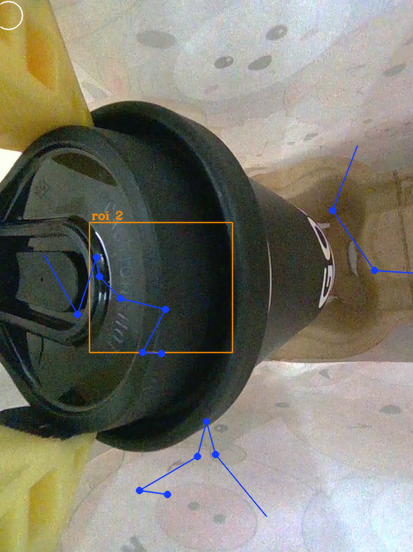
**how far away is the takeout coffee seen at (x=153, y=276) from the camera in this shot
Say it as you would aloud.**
Six centimetres

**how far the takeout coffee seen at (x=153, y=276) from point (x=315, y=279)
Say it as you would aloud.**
Seven centimetres

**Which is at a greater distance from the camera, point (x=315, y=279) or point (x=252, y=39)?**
Point (x=315, y=279)

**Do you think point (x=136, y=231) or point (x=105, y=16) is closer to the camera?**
Point (x=136, y=231)

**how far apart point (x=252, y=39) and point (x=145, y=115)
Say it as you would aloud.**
Four centimetres

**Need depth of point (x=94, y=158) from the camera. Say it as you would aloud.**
Seven centimetres

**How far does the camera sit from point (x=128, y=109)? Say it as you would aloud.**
Eight centimetres

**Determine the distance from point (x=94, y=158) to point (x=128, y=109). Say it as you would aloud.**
Two centimetres

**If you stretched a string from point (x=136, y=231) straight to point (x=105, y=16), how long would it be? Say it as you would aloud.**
Six centimetres

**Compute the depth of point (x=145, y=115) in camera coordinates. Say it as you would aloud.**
Eight centimetres

